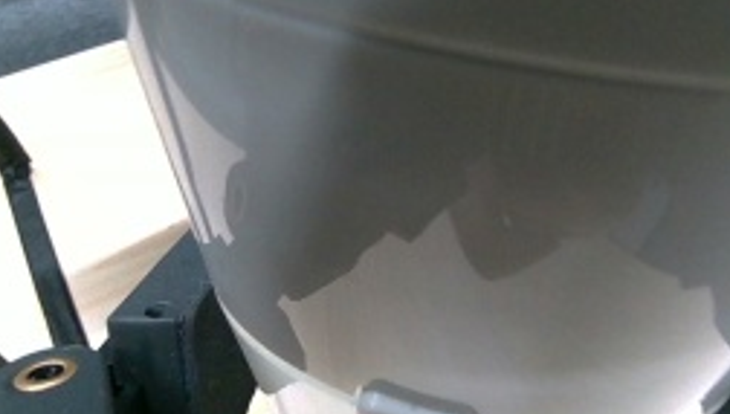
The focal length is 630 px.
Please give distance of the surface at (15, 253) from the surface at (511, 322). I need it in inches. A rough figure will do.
Around 15 in.
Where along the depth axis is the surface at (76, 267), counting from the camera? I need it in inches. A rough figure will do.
Around 14 in.
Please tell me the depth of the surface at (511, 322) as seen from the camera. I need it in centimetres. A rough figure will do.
Around 6 cm.
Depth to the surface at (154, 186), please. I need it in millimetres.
Around 392 mm.
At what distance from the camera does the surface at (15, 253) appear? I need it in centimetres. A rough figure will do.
Around 37 cm.
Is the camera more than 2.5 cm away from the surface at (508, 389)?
Yes.
